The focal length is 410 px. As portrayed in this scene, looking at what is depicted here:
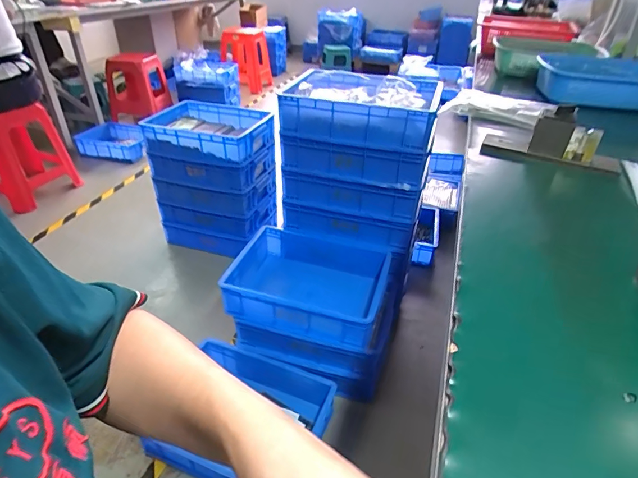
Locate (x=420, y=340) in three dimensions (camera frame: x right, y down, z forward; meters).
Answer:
(0.314, 0.314, 1.276)

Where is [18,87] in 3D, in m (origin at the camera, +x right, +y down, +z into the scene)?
(-1.204, -0.609, 1.652)

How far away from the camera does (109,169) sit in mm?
2241

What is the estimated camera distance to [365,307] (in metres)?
1.236

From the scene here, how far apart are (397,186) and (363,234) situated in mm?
182

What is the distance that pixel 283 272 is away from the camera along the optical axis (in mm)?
1307

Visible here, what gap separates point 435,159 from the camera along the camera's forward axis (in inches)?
88.08

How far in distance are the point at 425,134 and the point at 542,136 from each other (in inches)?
14.48

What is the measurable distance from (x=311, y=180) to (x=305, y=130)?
0.139 metres

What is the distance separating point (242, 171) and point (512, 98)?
2.846 ft

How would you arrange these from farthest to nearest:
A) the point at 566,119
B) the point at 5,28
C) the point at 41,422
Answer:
the point at 5,28
the point at 566,119
the point at 41,422

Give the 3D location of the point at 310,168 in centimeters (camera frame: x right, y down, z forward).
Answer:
(-2.4, -19.4, 112.6)

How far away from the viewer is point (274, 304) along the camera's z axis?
1.029 m

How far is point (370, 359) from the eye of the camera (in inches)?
40.47

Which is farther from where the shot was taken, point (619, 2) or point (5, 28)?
point (5, 28)

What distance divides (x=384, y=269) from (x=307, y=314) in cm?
31.1

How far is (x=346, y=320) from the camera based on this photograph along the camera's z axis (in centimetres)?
96.1

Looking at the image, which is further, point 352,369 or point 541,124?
point 352,369

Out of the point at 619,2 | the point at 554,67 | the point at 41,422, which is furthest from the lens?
the point at 619,2

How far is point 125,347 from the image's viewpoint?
11.77 inches

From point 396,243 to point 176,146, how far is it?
2.760 feet

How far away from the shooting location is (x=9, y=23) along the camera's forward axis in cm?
162.4

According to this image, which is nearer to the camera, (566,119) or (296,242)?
(566,119)
